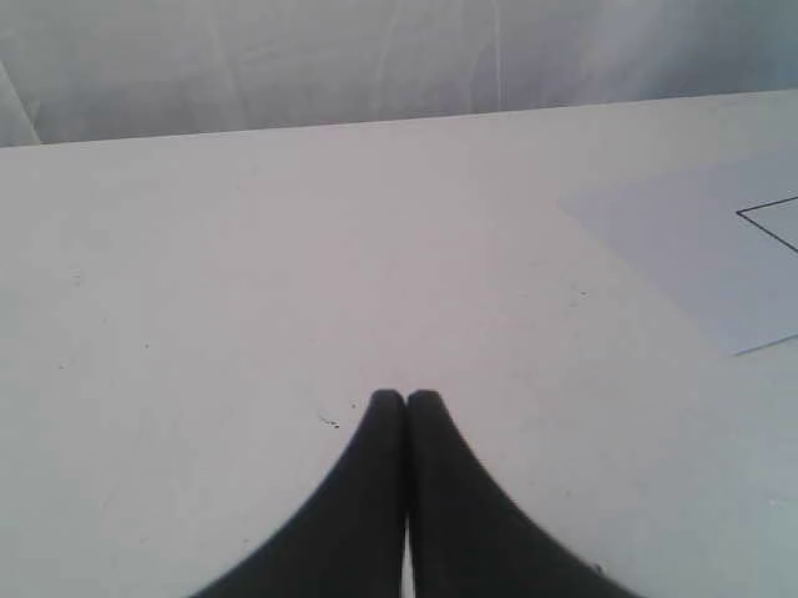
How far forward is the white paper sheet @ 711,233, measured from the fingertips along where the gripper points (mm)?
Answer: 333mm more.
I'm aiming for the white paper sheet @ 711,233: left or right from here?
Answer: Confirmed: right.
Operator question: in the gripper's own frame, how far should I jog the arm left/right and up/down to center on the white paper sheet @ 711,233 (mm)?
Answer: Shift 228mm to the right and 61mm down.
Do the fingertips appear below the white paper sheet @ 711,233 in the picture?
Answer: Yes.
